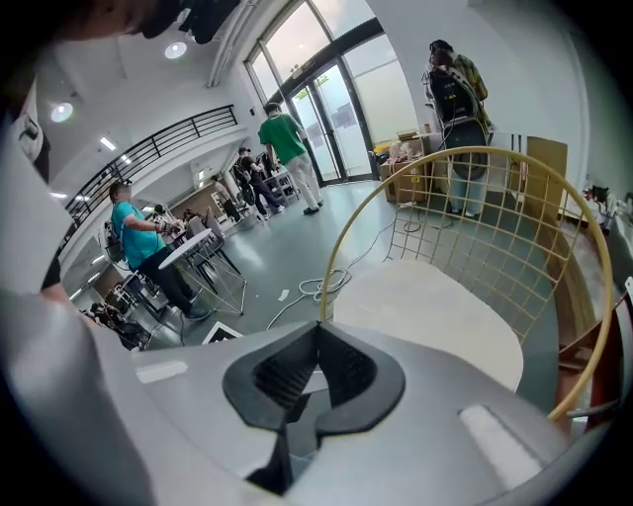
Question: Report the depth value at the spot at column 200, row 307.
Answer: About 50.5 in from the camera.

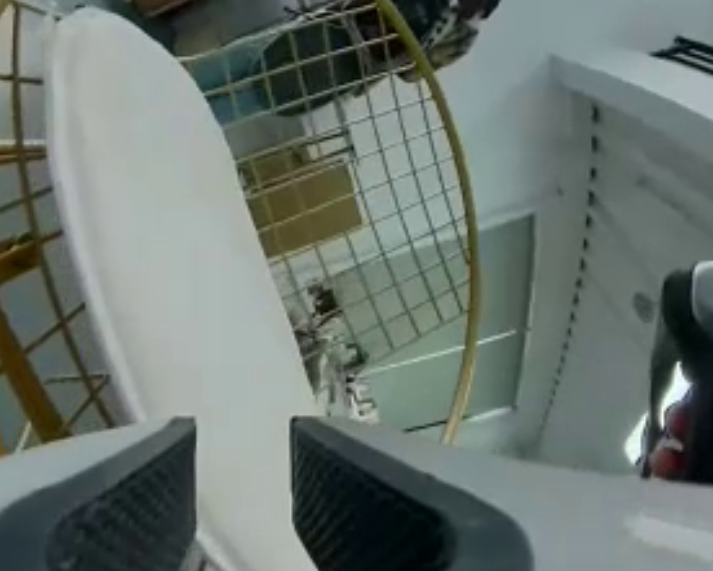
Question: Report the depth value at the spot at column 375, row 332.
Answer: About 157.8 in from the camera.

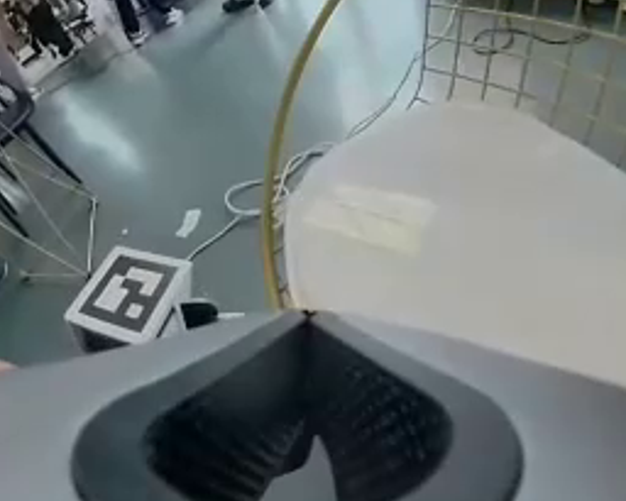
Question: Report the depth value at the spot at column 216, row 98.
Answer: About 58.9 in from the camera.

